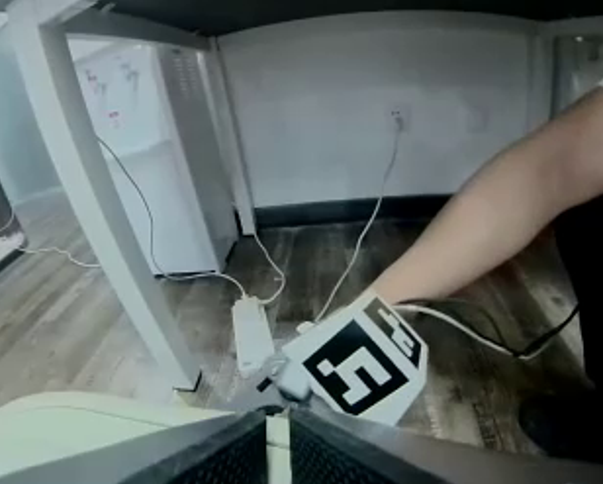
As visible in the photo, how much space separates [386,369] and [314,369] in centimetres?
4.8

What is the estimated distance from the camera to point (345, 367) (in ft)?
0.58

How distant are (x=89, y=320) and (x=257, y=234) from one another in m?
0.68

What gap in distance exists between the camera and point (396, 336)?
18.4cm

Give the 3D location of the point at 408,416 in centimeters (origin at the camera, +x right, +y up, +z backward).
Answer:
(19.8, -30.9, -47.2)

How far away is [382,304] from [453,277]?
0.08 metres

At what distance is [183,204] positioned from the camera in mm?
817

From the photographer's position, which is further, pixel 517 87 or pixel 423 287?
pixel 517 87

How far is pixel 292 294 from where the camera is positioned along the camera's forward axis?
0.81 m

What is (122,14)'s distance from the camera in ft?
1.33

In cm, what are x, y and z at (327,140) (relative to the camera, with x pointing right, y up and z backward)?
(9.4, 35.7, -102.3)

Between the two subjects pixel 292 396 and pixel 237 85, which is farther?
pixel 237 85

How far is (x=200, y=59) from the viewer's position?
0.85m

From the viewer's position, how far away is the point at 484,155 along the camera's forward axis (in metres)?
1.01

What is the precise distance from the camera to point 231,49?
0.88m

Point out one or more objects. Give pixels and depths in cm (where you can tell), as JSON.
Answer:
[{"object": "white table leg", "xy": [100, 208], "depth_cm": 35.2}, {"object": "pale lid", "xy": [20, 435]}]

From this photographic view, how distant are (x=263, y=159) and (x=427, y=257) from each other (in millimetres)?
912

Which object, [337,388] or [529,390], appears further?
[529,390]
